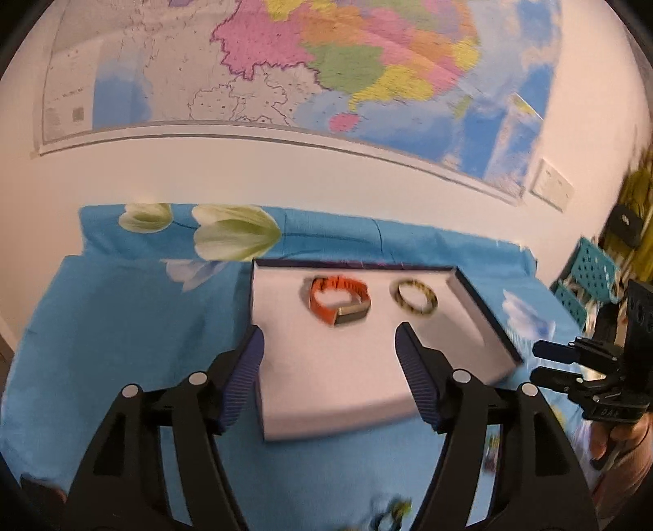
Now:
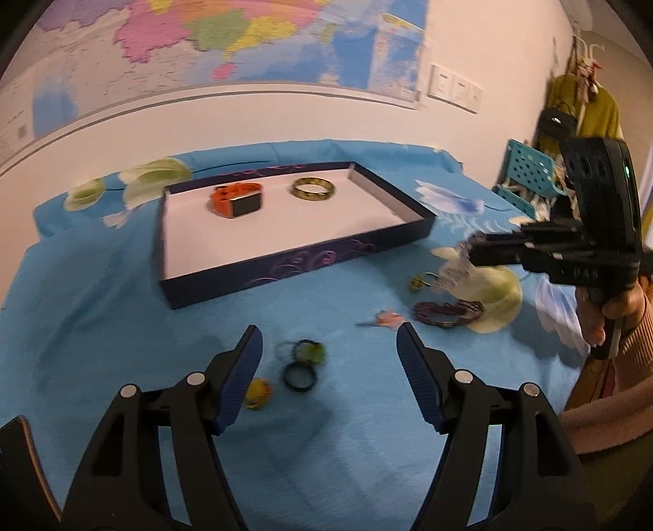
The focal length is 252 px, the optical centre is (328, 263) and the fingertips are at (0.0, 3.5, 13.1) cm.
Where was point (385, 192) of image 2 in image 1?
[481, 314]
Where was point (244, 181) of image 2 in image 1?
[346, 274]
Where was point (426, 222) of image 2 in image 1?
[516, 370]
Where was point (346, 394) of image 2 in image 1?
out of view
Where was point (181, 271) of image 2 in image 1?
[277, 402]
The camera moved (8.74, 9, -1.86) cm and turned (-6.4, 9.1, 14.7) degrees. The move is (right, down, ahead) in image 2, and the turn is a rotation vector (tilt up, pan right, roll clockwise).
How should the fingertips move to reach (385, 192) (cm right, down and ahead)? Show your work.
In image 1: (481, 314)
Lens distortion: too large to triangulate
Depth by eye: about 34.6 cm
Right of the camera: about 8.3 cm
Down from the camera: about -10.1 cm
Offset = (right, down, depth) - fingertips = (8.3, -10.1, 34.6) - (0.0, 3.5, 13.1) = (8.3, -13.6, 21.5) cm
Between the fingers? no
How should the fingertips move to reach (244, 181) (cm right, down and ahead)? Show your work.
In image 1: (346, 274)
Lens distortion: too large to triangulate
Depth by eye: about 31.8 cm
Right of the camera: about -11.5 cm
Down from the camera: about -11.1 cm
Offset = (right, down, depth) - fingertips = (-11.5, -11.1, 31.8) - (0.0, 3.5, 13.1) = (-11.5, -14.6, 18.7) cm
Between the fingers? no
